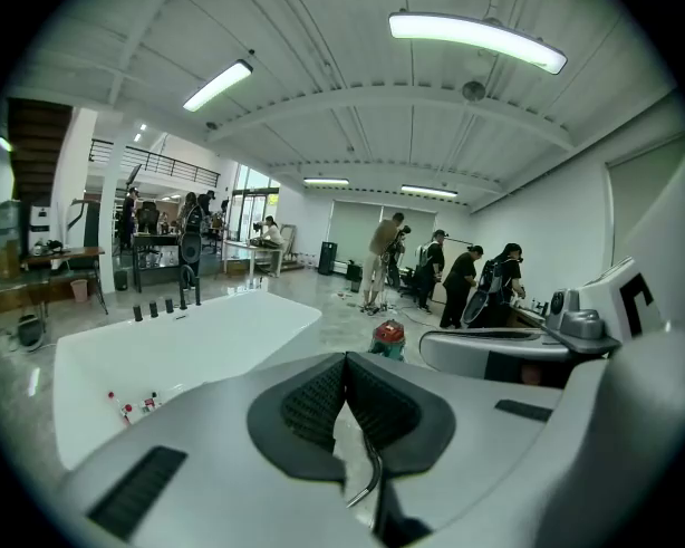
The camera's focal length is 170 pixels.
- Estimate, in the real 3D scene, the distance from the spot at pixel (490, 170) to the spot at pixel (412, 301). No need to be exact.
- 3.4 m
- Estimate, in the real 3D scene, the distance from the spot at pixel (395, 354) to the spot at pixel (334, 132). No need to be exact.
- 3.5 m
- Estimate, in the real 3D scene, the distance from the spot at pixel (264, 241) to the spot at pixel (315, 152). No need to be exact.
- 2.4 m
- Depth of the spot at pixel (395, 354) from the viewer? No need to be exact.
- 1.5 m
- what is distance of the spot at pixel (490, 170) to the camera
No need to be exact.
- 2.3 m
